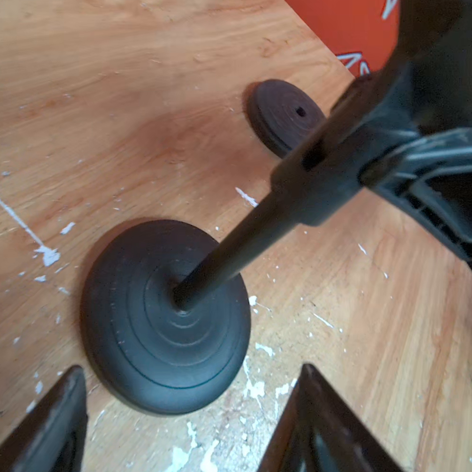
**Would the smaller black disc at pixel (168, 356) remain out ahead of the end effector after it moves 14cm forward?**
No.

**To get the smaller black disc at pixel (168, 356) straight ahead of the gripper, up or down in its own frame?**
Down.

